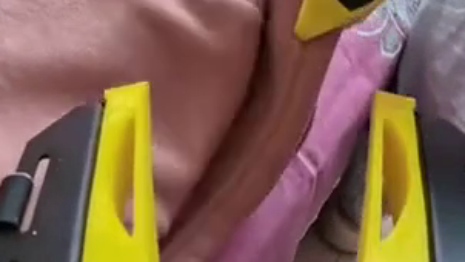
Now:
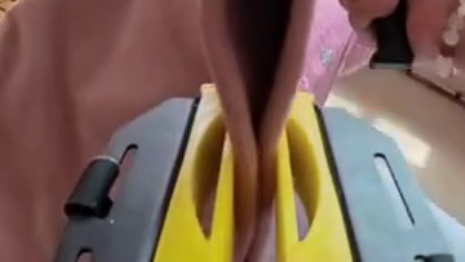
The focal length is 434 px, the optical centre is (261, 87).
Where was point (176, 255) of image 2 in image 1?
moved
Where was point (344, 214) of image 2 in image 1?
moved
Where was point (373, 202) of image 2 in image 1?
moved
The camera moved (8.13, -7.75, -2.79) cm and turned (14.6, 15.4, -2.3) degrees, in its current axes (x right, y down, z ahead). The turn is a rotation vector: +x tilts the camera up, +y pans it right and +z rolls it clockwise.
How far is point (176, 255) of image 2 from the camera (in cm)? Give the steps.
Same point in image 1: it moved, so can't triangulate
Depth by eye ≈ 7.5 cm
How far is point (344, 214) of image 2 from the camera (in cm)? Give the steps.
Same point in image 1: it moved, so can't triangulate
Depth by eye ≈ 8.4 cm
